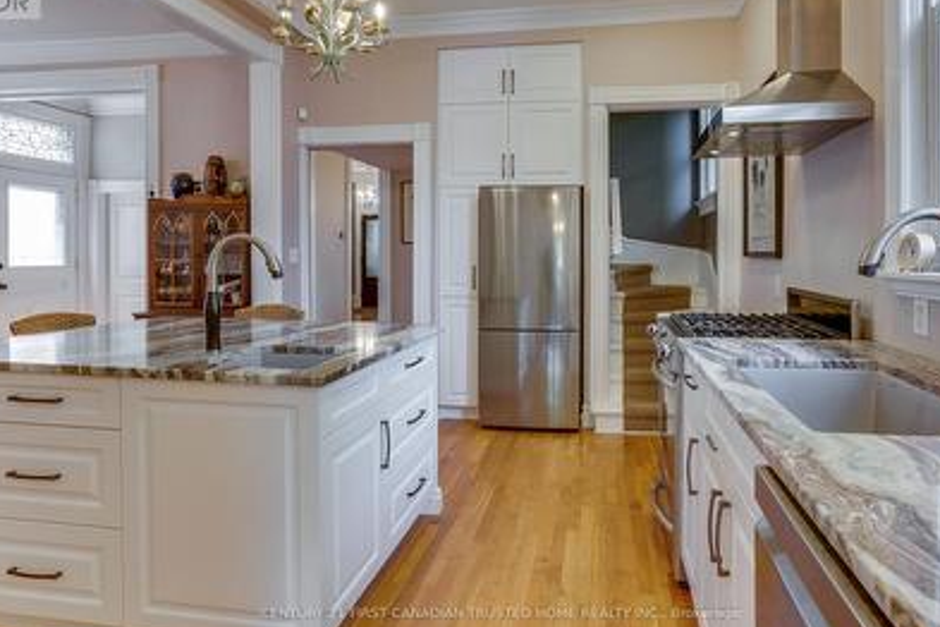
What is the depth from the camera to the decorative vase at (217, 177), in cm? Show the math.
Edges: (216, 154), (215, 195)
Physical size across the line of sight: about 30.5 cm
Size in pixels = sqrt((216 - 215)^2 + (195 - 154)^2) = 41 px
Focal length: about 580 px
Distance = focal length * physical size / size in pixels = 580 * 30.5 / 41 = 431.5 cm
